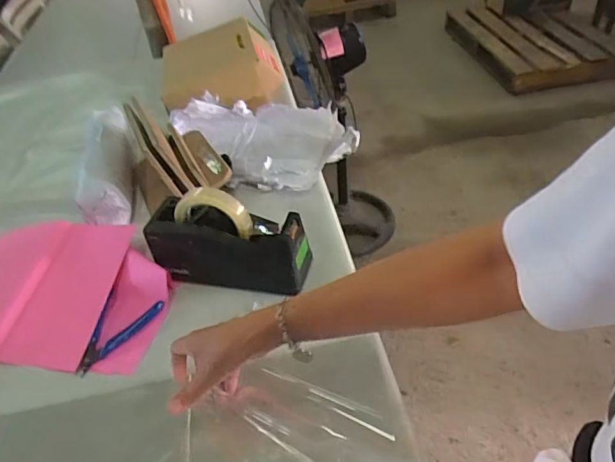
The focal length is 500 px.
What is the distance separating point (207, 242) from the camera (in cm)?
61.9

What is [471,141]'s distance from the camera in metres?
2.142

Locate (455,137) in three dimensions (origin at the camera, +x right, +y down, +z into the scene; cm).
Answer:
(65.2, -41.1, 219.9)

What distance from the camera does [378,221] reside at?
1.854 m

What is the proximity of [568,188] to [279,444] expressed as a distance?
36.5 cm

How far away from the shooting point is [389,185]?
2016mm

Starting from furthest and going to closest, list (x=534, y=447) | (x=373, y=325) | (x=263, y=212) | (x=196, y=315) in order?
1. (x=534, y=447)
2. (x=263, y=212)
3. (x=196, y=315)
4. (x=373, y=325)

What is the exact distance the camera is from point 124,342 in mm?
603

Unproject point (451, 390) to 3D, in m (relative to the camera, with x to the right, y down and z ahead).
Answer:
(0.394, 0.435, 1.363)

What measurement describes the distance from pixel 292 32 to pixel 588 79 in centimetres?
156.4

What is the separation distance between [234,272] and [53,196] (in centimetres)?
38.3

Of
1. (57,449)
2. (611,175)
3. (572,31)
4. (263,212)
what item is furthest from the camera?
(572,31)

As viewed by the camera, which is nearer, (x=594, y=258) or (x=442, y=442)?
(x=594, y=258)

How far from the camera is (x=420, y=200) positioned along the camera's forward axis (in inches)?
76.22

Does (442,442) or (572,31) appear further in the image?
(572,31)

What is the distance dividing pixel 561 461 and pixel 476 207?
1.545 metres

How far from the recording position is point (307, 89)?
136.6 centimetres

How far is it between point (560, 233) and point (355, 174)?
5.781 feet

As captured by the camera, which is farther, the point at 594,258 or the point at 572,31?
the point at 572,31

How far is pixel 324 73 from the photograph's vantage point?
145.7 cm

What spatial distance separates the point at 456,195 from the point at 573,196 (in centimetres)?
165.5

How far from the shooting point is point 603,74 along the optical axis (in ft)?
7.274

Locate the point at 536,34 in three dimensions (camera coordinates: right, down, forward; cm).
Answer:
(109.6, -94.0, 239.8)
